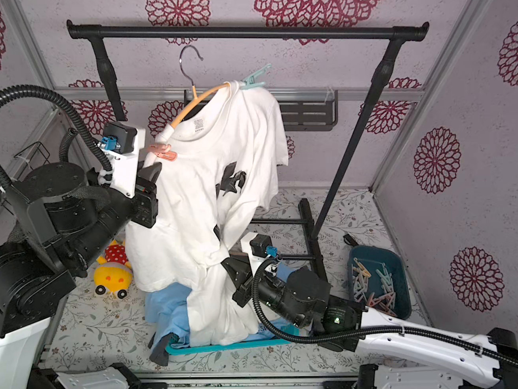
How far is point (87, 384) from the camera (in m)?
0.533
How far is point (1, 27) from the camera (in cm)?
74.5
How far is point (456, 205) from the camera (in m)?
0.869
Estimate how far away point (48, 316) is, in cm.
33.5
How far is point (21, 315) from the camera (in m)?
0.296
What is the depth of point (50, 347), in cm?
84.2
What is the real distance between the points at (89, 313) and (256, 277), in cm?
62.2
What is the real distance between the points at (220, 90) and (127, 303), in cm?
69.8
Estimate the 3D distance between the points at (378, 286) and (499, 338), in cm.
54.3
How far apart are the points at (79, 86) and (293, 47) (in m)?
0.673
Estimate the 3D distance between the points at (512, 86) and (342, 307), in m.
0.685
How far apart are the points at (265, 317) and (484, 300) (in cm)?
70.9
